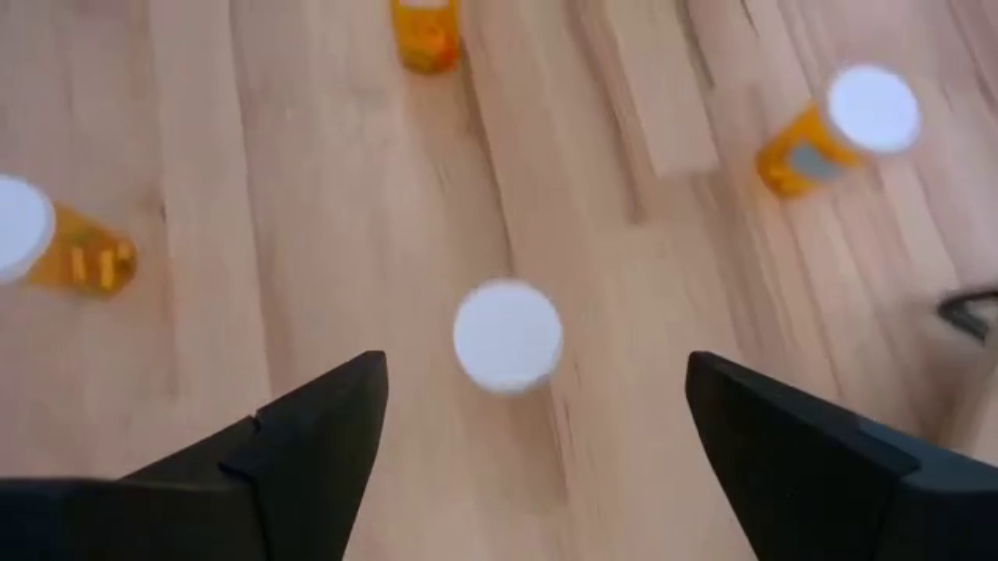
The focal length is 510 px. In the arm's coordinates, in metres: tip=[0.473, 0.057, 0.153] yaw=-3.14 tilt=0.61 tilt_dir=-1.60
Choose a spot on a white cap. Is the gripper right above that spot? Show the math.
White cap: pixel (507, 324)
Spot straight below the gripper: (514, 388)
Error right in the picture ~ -0.003 m
Error up in the picture ~ 0.026 m
Picture right, in the arm's axes = (cos(yaw), sin(yaw)) = (cos(-3.14), sin(-3.14)) = (-1.000, -0.002)
Picture up, in the arm's axes = (-sin(yaw), cos(yaw)) = (0.002, -1.000)
Move = error right * picture right + error up * picture up = -0.003 * (-1.000, -0.002) + 0.026 * (0.002, -1.000) = (0.003, -0.026) m
Goal = tip + move = (0.473, 0.057) + (0.003, -0.026) = (0.476, 0.031) m
Length of the move = sqrt(0.003**2 + (-0.026)**2) = 0.026 m
Lined up (within 0.02 m)? 0.026 >= 0.02, so no
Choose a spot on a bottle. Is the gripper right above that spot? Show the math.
Bottle: pixel (858, 125)
Spot straight below the gripper: (514, 388)
Error right in the picture ~ 0.164 m
Error up in the picture ~ 0.123 m
Picture right, in the arm's axes = (cos(yaw), sin(yaw)) = (cos(-3.14), sin(-3.14)) = (-1.000, -0.002)
Picture up, in the arm's axes = (-sin(yaw), cos(yaw)) = (0.002, -1.000)
Move = error right * picture right + error up * picture up = 0.164 * (-1.000, -0.002) + 0.123 * (0.002, -1.000) = (-0.164, -0.123) m
Goal = tip + move = (0.473, 0.057) + (-0.164, -0.123) = (0.309, -0.066) m
Length of the move = sqrt((-0.164)**2 + (-0.123)**2) = 0.205 m
Lined up (within 0.02 m)? 0.205 >= 0.02, so no
